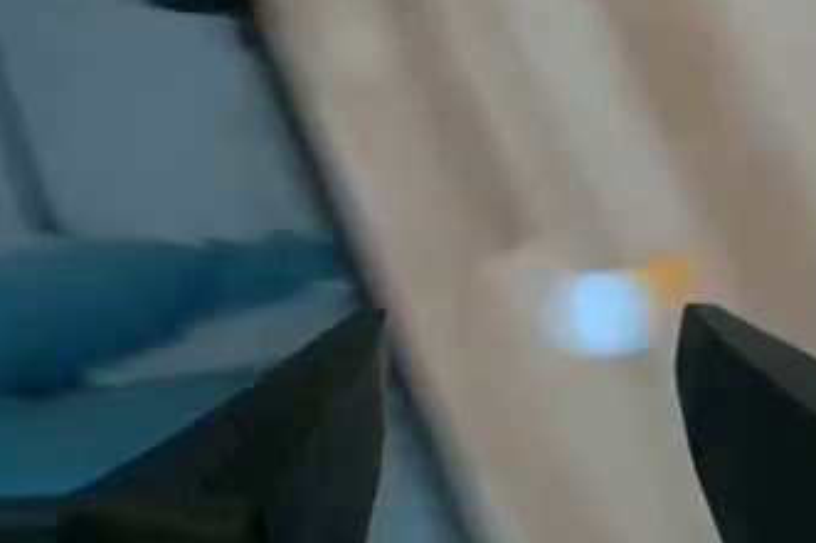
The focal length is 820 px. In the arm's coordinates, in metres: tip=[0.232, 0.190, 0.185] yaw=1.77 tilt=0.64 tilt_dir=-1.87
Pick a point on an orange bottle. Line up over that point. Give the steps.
Orange bottle: at (612, 304)
Where the gripper would land: (811, 222)
Gap right in the picture ~ -0.048 m
Gap up in the picture ~ -0.024 m
Picture right, in the arm's axes = (cos(yaw), sin(yaw)) = (cos(1.77), sin(1.77)) = (-0.198, 0.980)
Picture up, in the arm's axes = (-sin(yaw), cos(yaw)) = (-0.980, -0.198)
Move = gap right * picture right + gap up * picture up = -0.048 * (-0.198, 0.980) + (-0.024) * (-0.980, -0.198) = (0.033, -0.042) m
New position = tip + move = (0.232, 0.190) + (0.033, -0.042) = (0.265, 0.148) m
Distance to move = sqrt(0.033**2 + (-0.042)**2) = 0.053 m
Lined up to begin with (within 0.02 m)? 0.053 >= 0.02, so no
